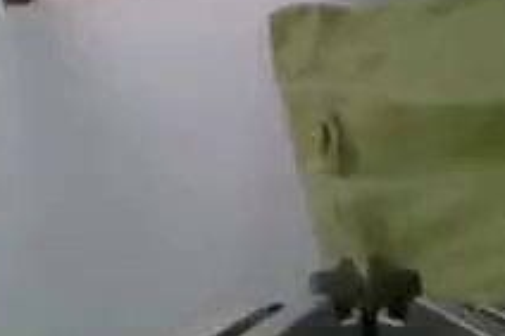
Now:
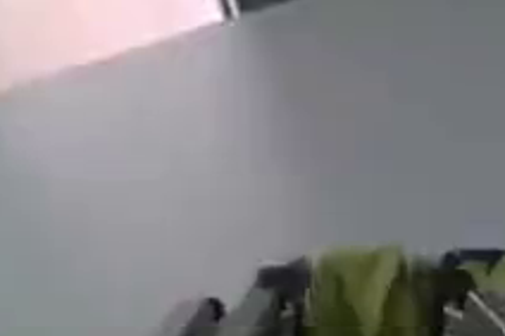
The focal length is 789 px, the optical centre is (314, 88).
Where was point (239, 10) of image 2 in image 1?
out of view
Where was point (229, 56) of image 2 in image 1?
out of view
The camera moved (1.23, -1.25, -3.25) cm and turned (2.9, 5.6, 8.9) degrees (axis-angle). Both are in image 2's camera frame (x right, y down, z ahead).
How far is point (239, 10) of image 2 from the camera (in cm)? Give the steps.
In image 1: out of view, so can't triangulate
Depth ≈ 106.8 cm
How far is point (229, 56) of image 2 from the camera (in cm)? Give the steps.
In image 1: out of view, so can't triangulate
Depth ≈ 54.3 cm
